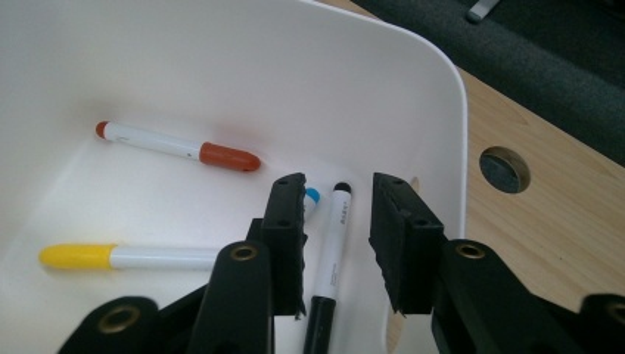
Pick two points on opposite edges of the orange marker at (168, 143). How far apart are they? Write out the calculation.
True span ≈ 13.4 cm
Endpoints: (96, 126), (258, 165)
Apparent span = √((258 − 96)² + (165 − 126)²) = 167 px
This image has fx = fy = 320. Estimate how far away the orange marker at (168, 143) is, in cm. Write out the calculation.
Distance = focal length × true span ÷ apparent span = 320 × 13.4 ÷ 167 = 25.7 cm
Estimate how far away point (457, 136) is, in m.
0.129
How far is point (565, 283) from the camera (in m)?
0.258
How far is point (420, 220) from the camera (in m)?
0.077
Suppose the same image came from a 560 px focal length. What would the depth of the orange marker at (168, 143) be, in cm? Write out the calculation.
Distance = focal length × true span ÷ apparent span = 560 × 13.4 ÷ 167 = 44.9 cm
